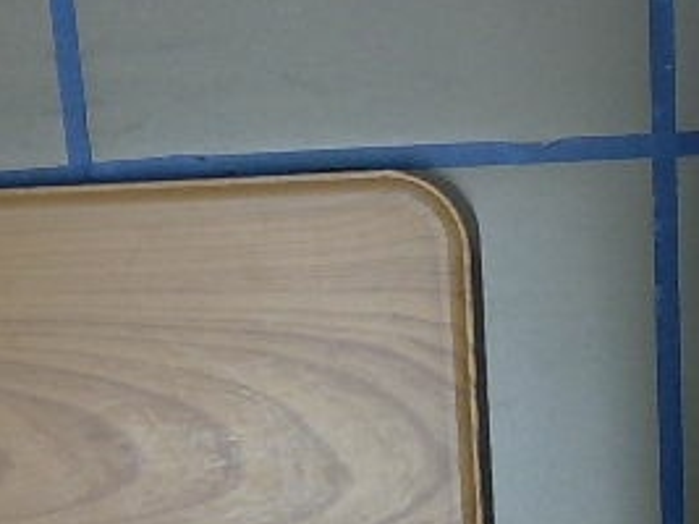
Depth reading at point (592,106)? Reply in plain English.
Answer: In camera coordinates, point (592,106) has a depth of 492 mm.
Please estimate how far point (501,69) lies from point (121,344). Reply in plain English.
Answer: Between point (501,69) and point (121,344), the distance is 198 mm.
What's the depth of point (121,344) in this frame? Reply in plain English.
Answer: Point (121,344) has a depth from the camera of 532 mm.
